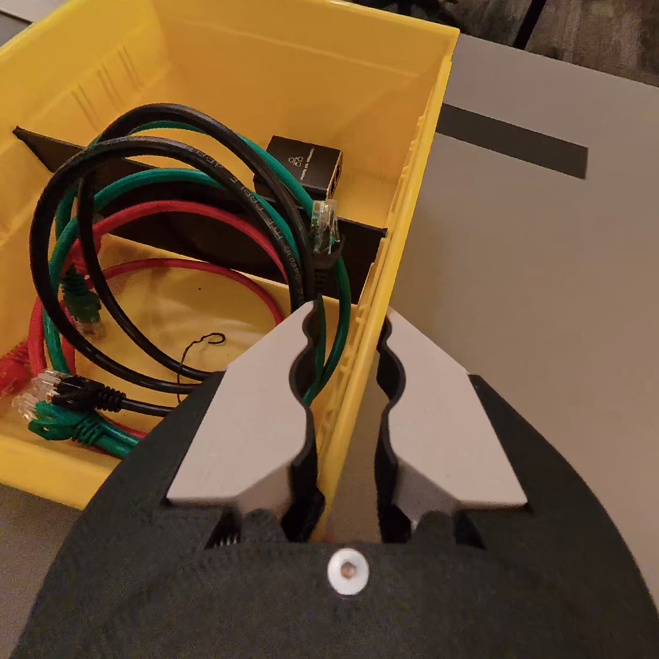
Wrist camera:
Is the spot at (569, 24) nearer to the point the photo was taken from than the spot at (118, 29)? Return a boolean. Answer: False
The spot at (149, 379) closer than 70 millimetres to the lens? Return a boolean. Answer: False
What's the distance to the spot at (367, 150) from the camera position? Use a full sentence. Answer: The range from the camera to the spot at (367, 150) is 268 millimetres.
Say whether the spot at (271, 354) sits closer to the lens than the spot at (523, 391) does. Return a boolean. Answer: True
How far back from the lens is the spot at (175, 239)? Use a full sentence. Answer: Looking through the camera, the spot at (175, 239) is about 213 millimetres away.
